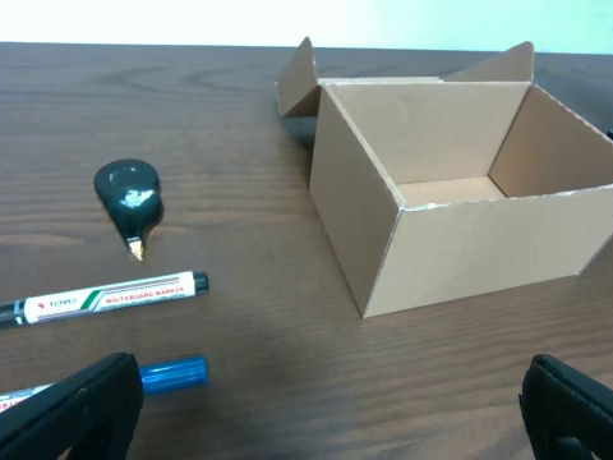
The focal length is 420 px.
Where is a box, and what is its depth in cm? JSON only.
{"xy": [474, 189], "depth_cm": 39.9}
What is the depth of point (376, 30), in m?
0.615
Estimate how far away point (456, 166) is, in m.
0.397
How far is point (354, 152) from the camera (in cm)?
25.3
